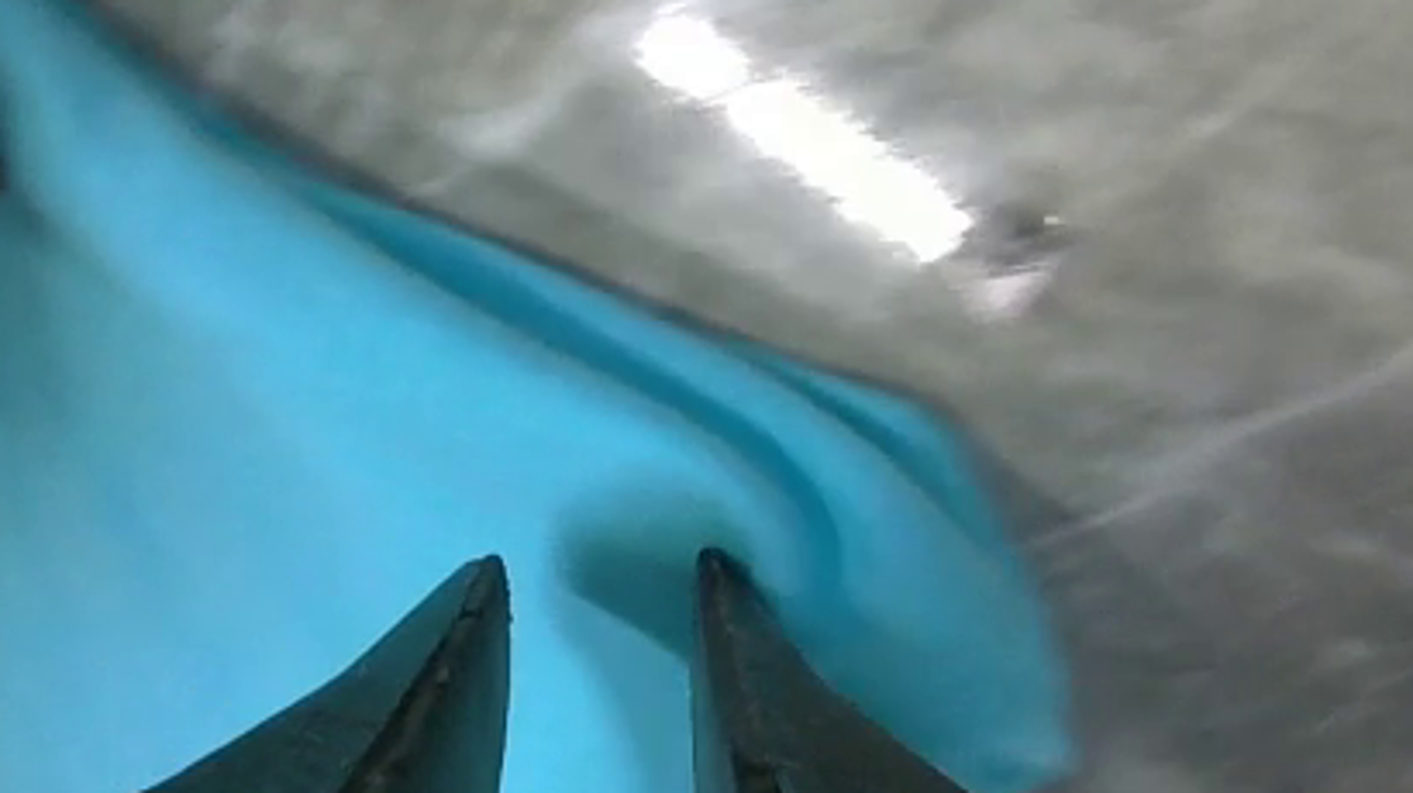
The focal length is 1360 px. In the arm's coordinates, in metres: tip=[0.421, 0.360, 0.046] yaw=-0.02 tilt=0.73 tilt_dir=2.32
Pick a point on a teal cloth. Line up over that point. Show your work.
Teal cloth: at (129, 449)
Spot straight below the gripper: (626, 571)
Offset right in the image: about -0.092 m
Offset up in the image: about -0.006 m (measured in the arm's xy plane; from this camera angle, the point appears above the landing spot)
Image right, in the arm's axes = (cos(yaw), sin(yaw)) = (cos(-0.02), sin(-0.02)) = (1.000, -0.020)
Image up, in the arm's axes = (-sin(yaw), cos(yaw)) = (0.020, 1.000)
Move = offset right * image right + offset up * image up = -0.092 * (1.000, -0.020) + (-0.006) * (0.020, 1.000) = (-0.092, -0.004) m
Goal = tip + move = (0.421, 0.360) + (-0.092, -0.004) = (0.329, 0.356) m
Distance to move = sqrt((-0.092)^2 + (-0.004)^2) = 0.092 m
Lined up before moving (within 0.02 m)? 0.092 >= 0.02, so no
